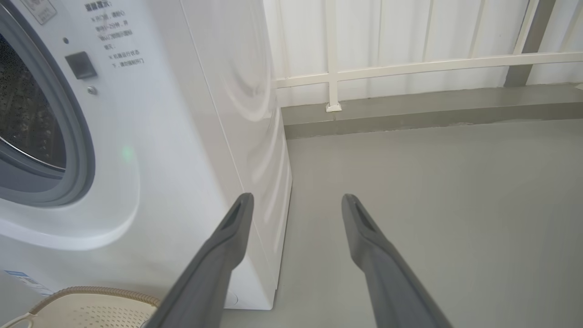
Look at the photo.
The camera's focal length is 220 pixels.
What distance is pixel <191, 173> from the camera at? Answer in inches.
9.4

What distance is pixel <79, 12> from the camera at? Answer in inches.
6.2

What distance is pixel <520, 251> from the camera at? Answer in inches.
18.0

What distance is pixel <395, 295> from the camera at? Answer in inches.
2.4

